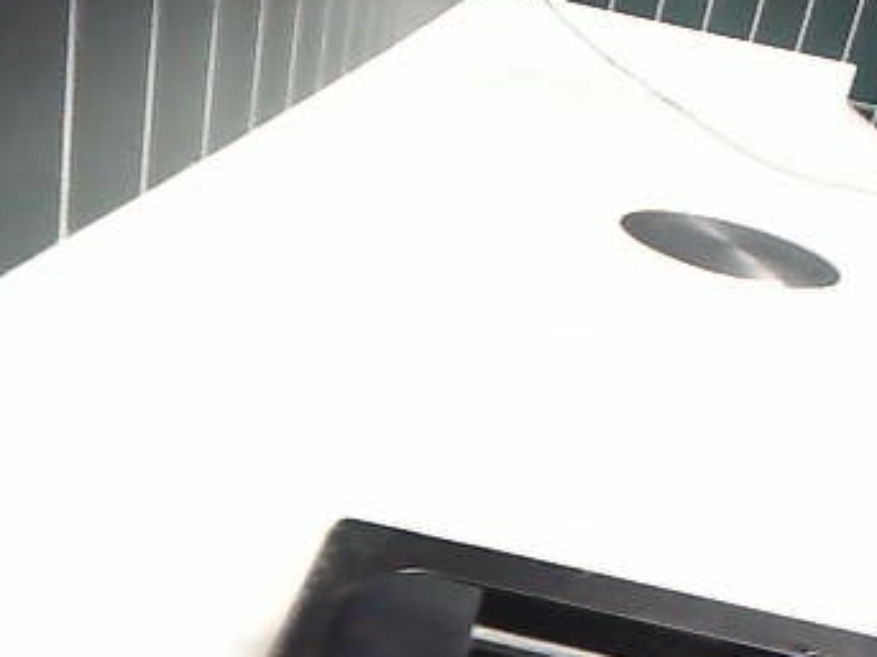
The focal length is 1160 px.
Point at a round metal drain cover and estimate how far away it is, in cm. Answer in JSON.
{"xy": [732, 249], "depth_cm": 85.5}
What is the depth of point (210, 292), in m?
0.563
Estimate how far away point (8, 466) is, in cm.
38.3
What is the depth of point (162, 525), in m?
0.372
